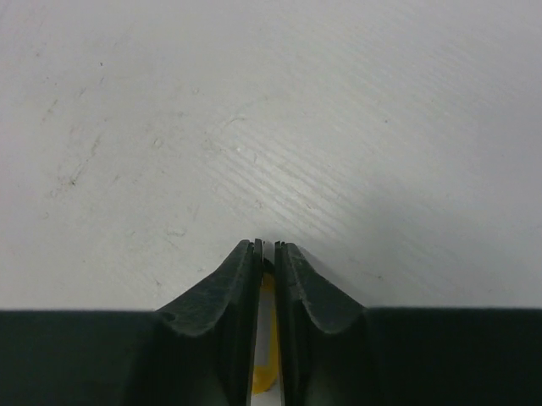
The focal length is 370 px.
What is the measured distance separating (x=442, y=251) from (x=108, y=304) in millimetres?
142

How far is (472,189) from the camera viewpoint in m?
0.138

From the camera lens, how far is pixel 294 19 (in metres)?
0.159

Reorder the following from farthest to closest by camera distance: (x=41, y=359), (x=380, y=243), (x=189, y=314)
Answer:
(x=380, y=243) > (x=189, y=314) > (x=41, y=359)

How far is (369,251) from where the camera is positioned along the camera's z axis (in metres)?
0.144

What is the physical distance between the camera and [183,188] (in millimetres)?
161

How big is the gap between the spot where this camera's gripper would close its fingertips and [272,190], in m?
0.024

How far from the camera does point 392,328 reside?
3.2 cm

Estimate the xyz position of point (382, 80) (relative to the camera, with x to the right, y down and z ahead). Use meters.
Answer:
(0.045, -0.050, 0.149)

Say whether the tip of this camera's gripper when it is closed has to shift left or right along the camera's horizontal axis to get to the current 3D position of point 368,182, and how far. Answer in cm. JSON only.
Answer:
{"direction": "right", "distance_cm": 4.1}

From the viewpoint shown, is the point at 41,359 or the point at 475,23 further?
the point at 475,23

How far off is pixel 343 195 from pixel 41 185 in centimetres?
14.2

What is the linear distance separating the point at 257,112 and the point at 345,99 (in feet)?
0.121

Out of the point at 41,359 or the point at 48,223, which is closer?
the point at 41,359

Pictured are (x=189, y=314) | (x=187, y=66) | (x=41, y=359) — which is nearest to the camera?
(x=41, y=359)

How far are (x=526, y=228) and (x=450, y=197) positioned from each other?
1.12 inches

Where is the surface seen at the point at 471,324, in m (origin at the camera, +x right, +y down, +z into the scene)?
(0.018, 0.011, 0.032)

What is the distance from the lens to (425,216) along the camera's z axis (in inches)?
5.54

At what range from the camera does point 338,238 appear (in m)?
0.146

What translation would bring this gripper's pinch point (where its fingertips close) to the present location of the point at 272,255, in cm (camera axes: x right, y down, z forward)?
(0.2, 0.3, 0.1)

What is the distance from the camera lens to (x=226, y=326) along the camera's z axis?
0.067 metres

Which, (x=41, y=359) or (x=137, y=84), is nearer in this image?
(x=41, y=359)

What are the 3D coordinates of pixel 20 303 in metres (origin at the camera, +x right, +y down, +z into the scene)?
(-0.117, 0.047, 0.172)

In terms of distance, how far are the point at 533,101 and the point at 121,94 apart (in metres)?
0.173

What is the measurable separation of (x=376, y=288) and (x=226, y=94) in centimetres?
10.3

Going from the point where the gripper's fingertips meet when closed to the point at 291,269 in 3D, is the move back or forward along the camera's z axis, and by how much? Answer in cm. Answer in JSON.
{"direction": "back", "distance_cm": 4.3}

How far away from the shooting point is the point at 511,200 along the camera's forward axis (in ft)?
0.444
